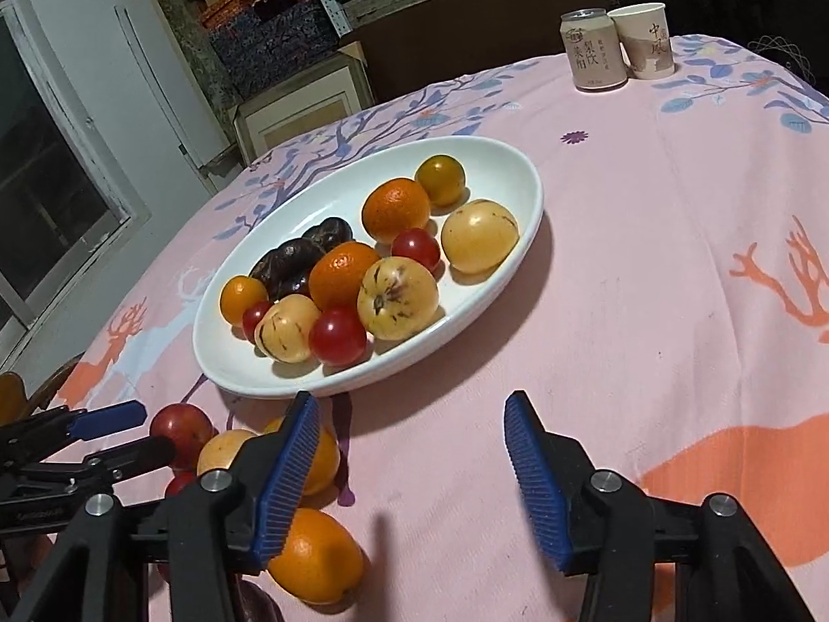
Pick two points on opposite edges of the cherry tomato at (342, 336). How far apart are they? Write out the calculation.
Real size ≈ 2.9 cm
Endpoints: (309, 336), (366, 336)
Apparent size = 366 - 309 = 57 px
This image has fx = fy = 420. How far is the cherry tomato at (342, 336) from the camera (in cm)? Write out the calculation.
Distance = focal length * real size / apparent size = 420 * 2.9 / 57 = 21.4 cm
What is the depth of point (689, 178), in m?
0.226
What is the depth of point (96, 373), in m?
0.362
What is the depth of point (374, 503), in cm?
16.1
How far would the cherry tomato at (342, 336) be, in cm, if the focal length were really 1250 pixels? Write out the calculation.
Distance = focal length * real size / apparent size = 1250 * 2.9 / 57 = 63.6 cm
